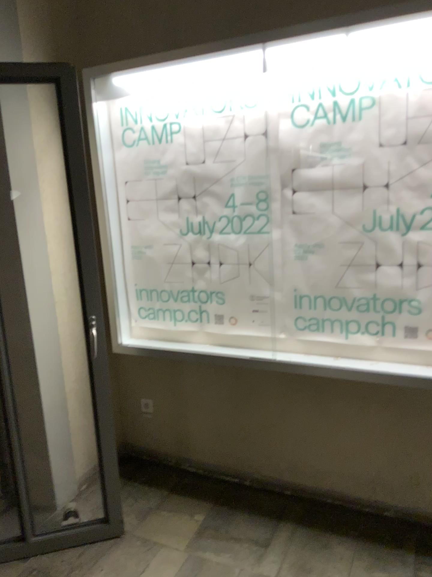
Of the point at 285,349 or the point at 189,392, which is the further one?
the point at 189,392

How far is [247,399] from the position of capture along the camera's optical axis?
8.27 ft

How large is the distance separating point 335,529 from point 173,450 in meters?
1.01

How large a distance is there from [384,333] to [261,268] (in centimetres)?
64

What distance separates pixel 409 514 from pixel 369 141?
5.67 ft

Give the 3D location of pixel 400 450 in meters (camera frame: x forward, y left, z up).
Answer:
(2.21, -0.87, -0.79)

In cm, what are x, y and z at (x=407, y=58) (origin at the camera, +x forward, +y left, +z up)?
(180, -73, 85)

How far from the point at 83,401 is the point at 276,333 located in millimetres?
1159

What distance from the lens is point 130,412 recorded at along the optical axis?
2891 mm

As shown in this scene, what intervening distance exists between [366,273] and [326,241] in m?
0.23

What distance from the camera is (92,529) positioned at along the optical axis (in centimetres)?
220

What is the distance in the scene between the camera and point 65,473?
2.52m

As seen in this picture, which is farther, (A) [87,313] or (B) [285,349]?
(B) [285,349]

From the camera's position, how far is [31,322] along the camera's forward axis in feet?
7.56

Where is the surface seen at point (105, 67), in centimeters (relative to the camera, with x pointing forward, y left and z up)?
(235, 55, 107)

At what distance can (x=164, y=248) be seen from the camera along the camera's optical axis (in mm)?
2518

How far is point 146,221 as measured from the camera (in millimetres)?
2539

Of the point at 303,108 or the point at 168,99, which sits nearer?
the point at 303,108

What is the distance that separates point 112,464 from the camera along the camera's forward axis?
2.16 meters

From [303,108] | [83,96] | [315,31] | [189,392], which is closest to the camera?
[315,31]

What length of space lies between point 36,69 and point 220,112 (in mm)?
833

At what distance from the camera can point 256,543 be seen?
2160mm

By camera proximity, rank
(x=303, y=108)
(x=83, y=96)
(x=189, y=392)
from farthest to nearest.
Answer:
1. (x=189, y=392)
2. (x=83, y=96)
3. (x=303, y=108)
